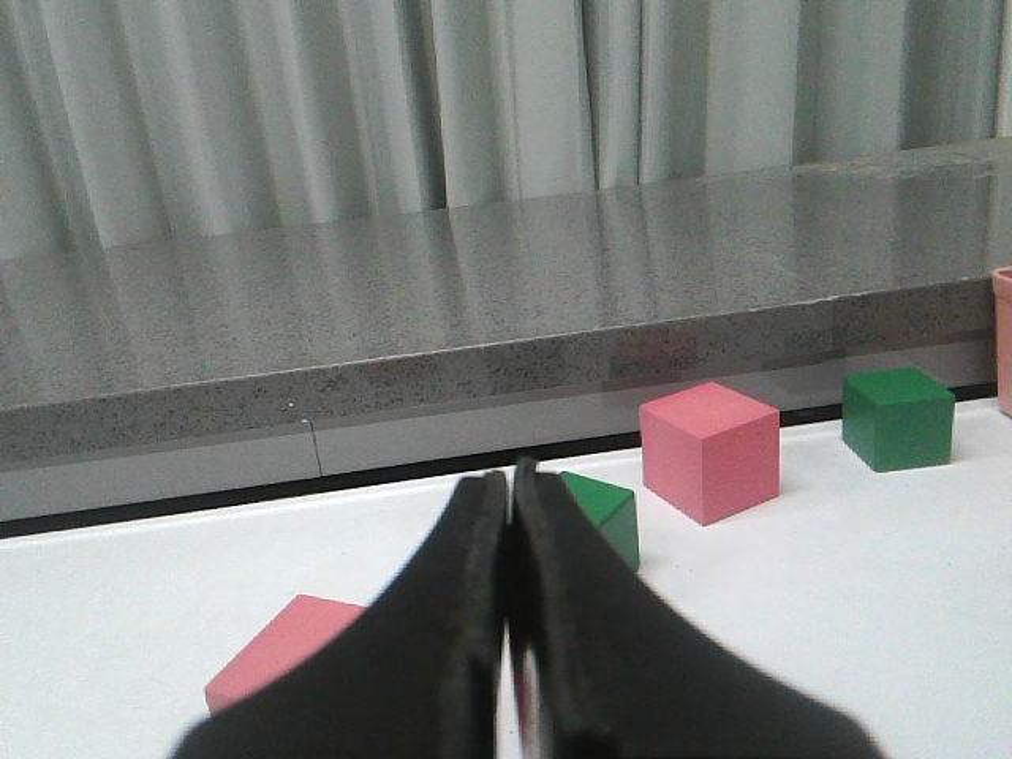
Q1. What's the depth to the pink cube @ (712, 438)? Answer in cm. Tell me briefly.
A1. The pink cube @ (712, 438) lies at roughly 44.8 cm from the camera.

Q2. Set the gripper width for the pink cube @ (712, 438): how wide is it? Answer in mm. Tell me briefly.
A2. A grasp on the pink cube @ (712, 438) requires a jaw opening of about 82 mm.

